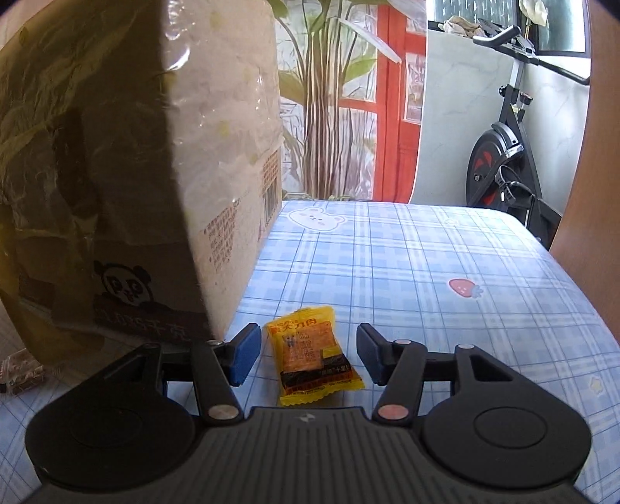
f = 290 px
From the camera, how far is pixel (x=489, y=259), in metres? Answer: Looks like 0.250 m.
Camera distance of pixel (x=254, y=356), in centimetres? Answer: I'd say 11.8 cm.
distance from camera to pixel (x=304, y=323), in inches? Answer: About 6.9 in from the camera.
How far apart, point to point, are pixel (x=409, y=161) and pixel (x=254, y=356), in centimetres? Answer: Close to 56.0 cm.
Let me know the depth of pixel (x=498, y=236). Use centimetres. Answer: 29.1 cm or so.
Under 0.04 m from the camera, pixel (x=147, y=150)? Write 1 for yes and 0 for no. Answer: 0
